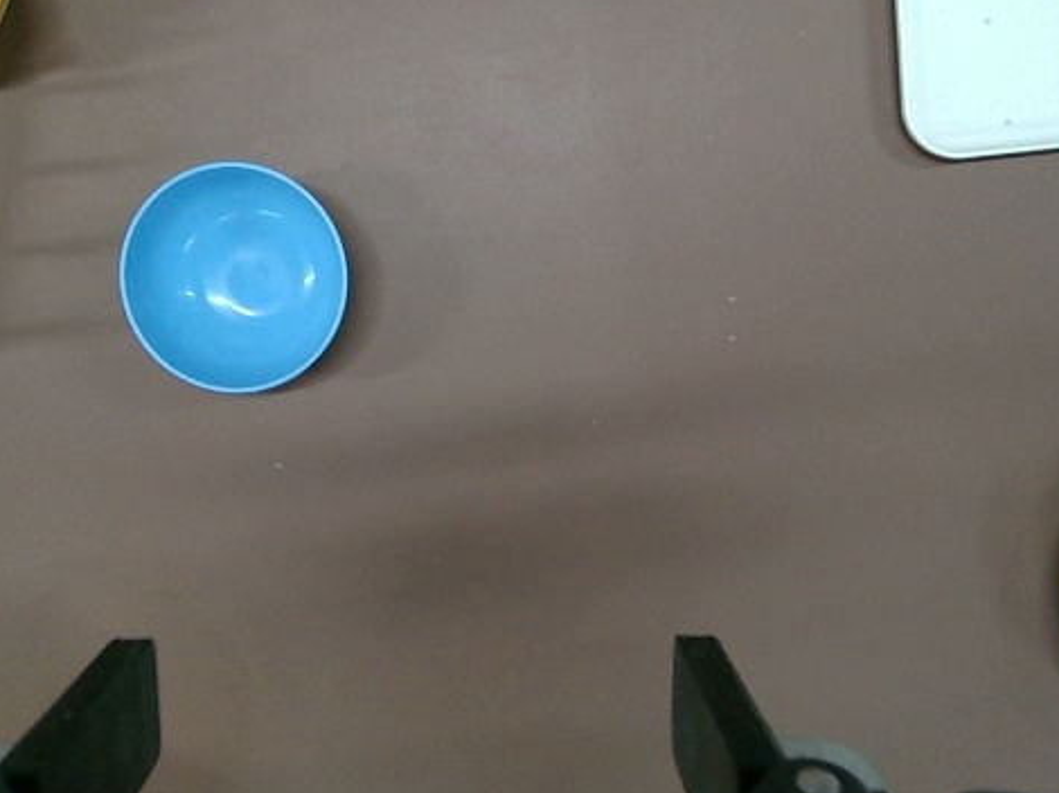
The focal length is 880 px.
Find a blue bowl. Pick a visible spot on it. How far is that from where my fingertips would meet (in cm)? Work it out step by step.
Where the fingertips would meet: at (418, 655), depth ~ 16.4 cm
Blue bowl: at (233, 260), depth ~ 55.0 cm
Forward = object depth - fingertip depth = 55.0 - 16.4 = 38.6 cm
Right of the fingertips ~ -14.1 cm
Down from the fingertips ~ -10.3 cm
Total distance = sqrt(forward**2 + right**2 + down**2) = sqrt(38.6**2 + (-14.1)**2 + (-10.3)**2) = 42.4 cm
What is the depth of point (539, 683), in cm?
57.8
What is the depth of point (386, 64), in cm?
54.8
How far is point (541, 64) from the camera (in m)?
0.54
